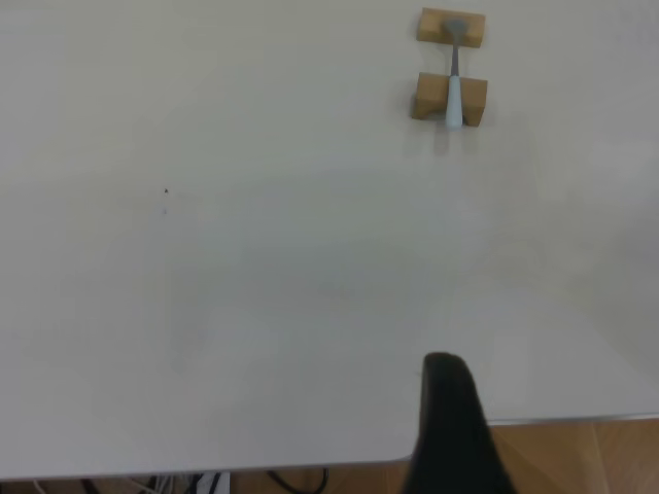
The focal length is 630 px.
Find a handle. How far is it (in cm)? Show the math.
Location: (454, 107)
Opposite edges: (454, 75), (454, 129)
Size in the image = 129 - 75 = 54 px
Real size ≈ 4.8 cm
Depth = focal length · real size / size in the image = 630 · 4.8 / 54 = 56.0 cm
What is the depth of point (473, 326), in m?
0.486
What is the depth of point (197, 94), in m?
0.583
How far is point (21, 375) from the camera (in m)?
0.473
